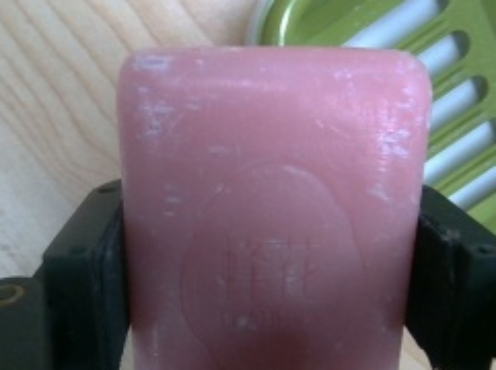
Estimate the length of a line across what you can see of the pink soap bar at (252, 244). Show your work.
Actual size ≈ 5.1 cm
Endpoints: (126, 244), (412, 244)
Apparent size = 412 - 126 = 286 px
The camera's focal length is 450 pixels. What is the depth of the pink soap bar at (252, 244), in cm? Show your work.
Distance from the camera = focal length · actual size / apparent size = 450 · 5.1 / 286 = 8.0 cm
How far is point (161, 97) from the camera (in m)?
0.072
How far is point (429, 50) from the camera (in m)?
0.147
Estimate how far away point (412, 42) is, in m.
0.146
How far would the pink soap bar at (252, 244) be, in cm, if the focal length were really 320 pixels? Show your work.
Distance from the camera = focal length · actual size / apparent size = 320 · 5.1 / 286 = 5.7 cm
